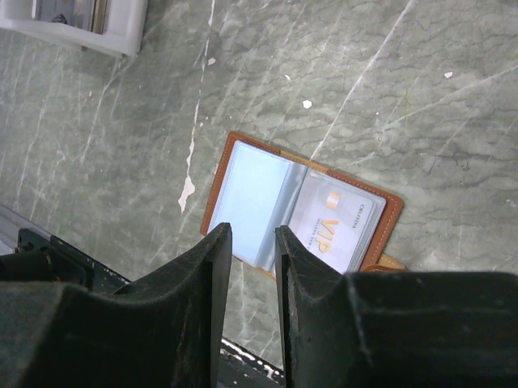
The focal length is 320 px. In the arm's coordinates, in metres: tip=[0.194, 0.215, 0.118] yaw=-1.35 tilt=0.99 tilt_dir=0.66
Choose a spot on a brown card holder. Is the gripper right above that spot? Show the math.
Brown card holder: pixel (375, 256)
Where the gripper would land: (334, 212)
Offset right in the picture ≈ 0.028 m
Offset up in the picture ≈ -0.030 m
Picture right, in the arm's axes = (cos(yaw), sin(yaw)) = (cos(-1.35), sin(-1.35)) = (0.219, -0.976)
Picture up, in the arm's axes = (-sin(yaw), cos(yaw)) = (0.976, 0.219)
Move = offset right × picture right + offset up × picture up = 0.028 × (0.219, -0.976) + (-0.030) × (0.976, 0.219) = (-0.023, -0.034) m
Goal = tip + move = (0.194, 0.215) + (-0.023, -0.034) = (0.171, 0.181) m
Distance to move = √((-0.023)² + (-0.034)²) = 0.041 m
Lined up (within 0.02 m)? 0.041 ≥ 0.02, so no
